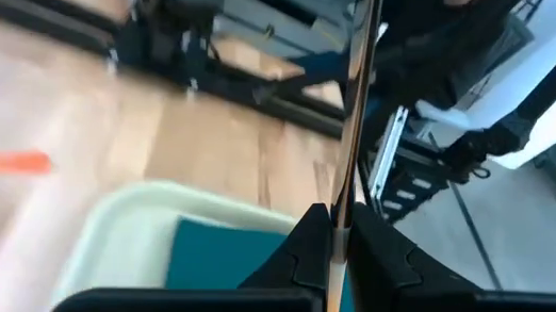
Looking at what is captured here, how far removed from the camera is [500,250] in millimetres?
1905

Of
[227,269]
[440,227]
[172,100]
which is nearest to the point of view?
[227,269]

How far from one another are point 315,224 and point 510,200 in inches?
112.62

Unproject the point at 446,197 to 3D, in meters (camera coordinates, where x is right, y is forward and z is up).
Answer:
(1.014, 2.024, -0.249)

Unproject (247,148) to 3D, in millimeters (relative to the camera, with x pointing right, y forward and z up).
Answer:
(-44, 508, 11)

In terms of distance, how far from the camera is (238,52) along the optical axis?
643 mm

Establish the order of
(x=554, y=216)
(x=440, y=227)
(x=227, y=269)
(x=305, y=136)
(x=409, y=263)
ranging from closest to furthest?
1. (x=409, y=263)
2. (x=227, y=269)
3. (x=305, y=136)
4. (x=440, y=227)
5. (x=554, y=216)

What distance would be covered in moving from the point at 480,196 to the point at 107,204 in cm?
243.2

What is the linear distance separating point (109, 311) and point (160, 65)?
19.70 inches

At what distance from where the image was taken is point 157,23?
1.489 ft

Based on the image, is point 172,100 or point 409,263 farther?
point 172,100

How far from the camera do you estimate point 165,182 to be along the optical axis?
383 millimetres

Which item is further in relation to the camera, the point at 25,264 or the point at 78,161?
the point at 78,161

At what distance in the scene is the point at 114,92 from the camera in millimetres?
457

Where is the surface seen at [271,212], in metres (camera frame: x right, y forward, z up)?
(-0.008, 0.429, -0.070)

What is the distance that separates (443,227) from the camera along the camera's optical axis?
1.810 m

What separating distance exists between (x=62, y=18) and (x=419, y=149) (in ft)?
2.138

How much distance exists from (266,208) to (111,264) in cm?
18.2

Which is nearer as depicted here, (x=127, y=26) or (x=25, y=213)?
(x=25, y=213)

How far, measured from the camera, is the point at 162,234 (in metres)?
0.360

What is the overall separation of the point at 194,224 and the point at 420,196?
1.788 feet

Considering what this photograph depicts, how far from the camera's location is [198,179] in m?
0.431

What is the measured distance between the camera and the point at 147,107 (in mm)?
468
